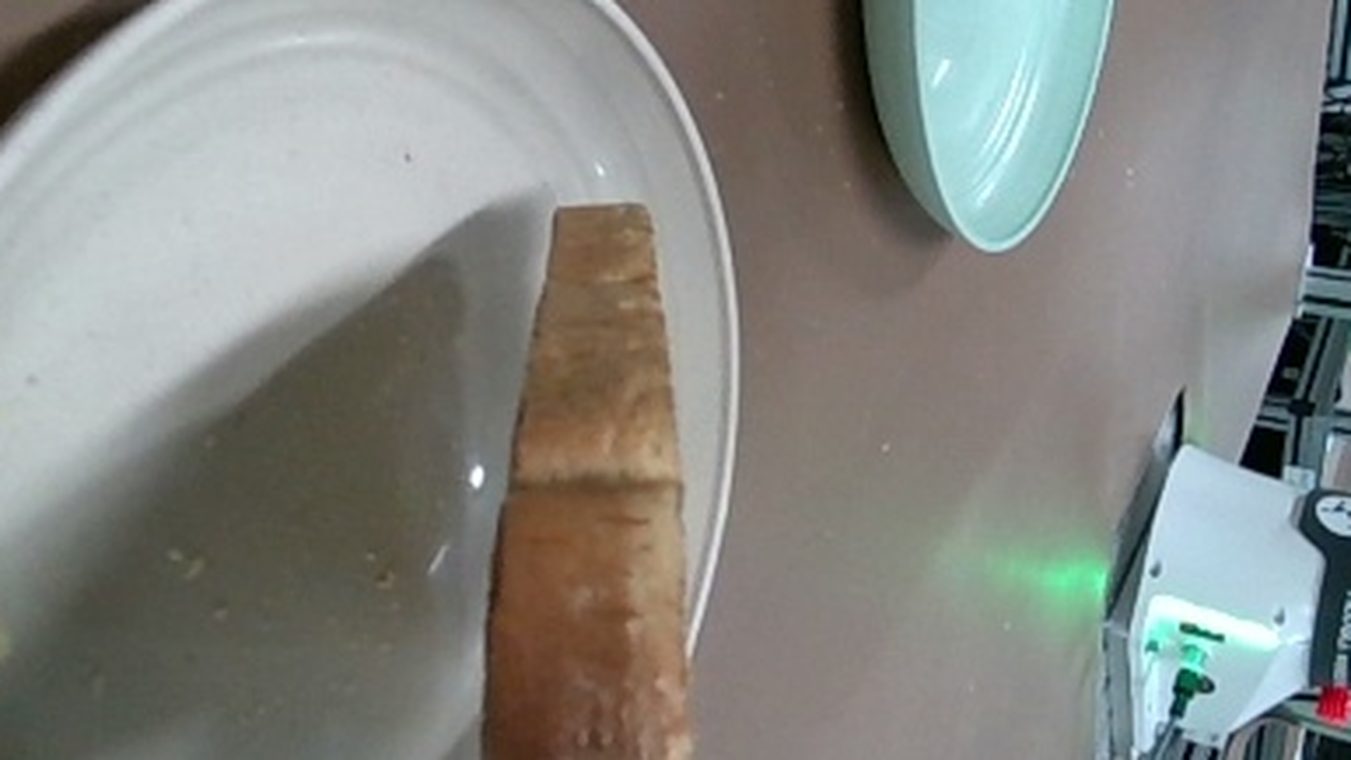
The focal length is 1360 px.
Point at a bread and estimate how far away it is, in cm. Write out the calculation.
Position in the image: (586, 716)
Edges: (488, 684), (684, 684)
Size in the image = 684 - 488 = 196 px
Physical size ≈ 1.8 cm
Depth = focal length · physical size / size in the image = 1360 · 1.8 / 196 = 12.5 cm
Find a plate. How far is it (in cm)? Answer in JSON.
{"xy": [134, 583], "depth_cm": 19.4}
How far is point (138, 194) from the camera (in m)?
0.186
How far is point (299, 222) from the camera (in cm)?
21.4
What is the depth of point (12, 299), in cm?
17.1
